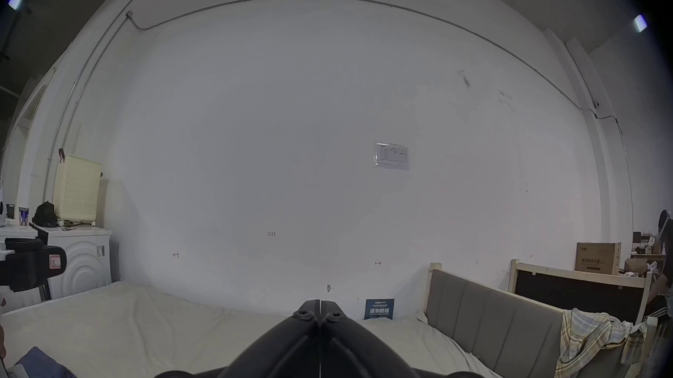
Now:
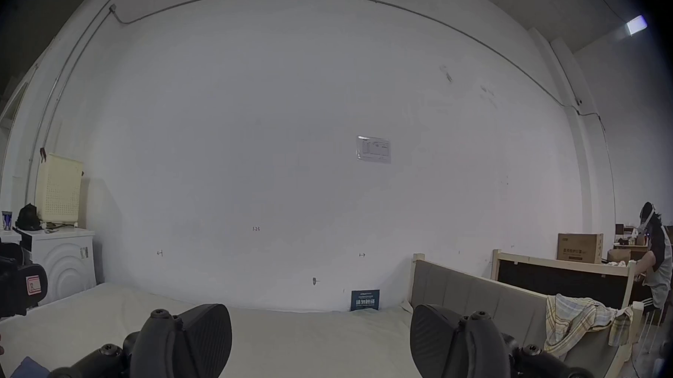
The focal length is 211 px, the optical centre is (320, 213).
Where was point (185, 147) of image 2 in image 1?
[203, 151]
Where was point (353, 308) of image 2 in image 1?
[366, 316]
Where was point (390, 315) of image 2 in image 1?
[404, 325]
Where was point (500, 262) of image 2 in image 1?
[518, 273]
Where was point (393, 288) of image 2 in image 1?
[408, 297]
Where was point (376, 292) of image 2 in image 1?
[391, 301]
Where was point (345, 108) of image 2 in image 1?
[362, 114]
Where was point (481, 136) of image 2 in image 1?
[500, 142]
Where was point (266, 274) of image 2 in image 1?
[280, 279]
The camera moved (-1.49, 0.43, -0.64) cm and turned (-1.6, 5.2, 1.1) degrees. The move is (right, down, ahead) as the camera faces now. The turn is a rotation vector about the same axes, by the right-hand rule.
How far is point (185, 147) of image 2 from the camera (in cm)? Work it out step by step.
Match in image 1: (203, 151)
Lens distortion: too large to triangulate
Depth ≈ 111.4 cm
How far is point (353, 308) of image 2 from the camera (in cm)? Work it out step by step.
Match in image 1: (366, 316)
Lens distortion: too large to triangulate
Depth ≈ 118.1 cm
